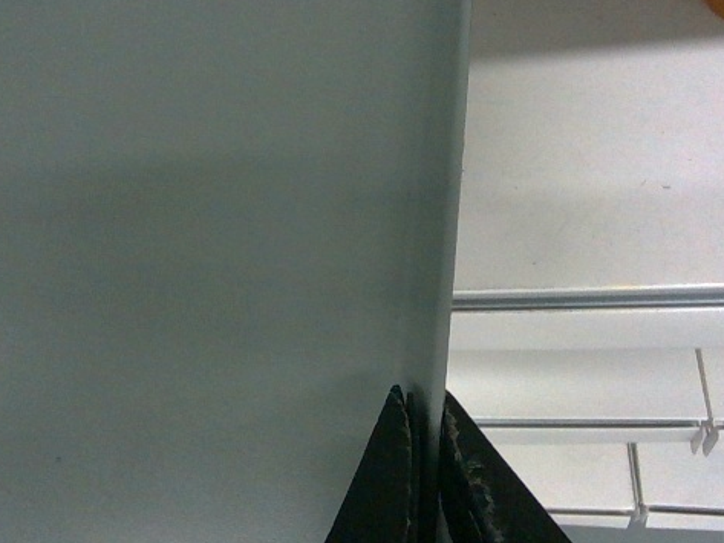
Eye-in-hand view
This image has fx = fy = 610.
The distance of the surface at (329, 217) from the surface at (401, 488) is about 6.4 cm.
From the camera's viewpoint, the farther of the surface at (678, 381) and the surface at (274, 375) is the surface at (678, 381).
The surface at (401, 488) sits 7.5 cm from the camera.
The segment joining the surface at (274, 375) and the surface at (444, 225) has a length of 4.2 cm.
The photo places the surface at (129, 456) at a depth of 11.5 cm.
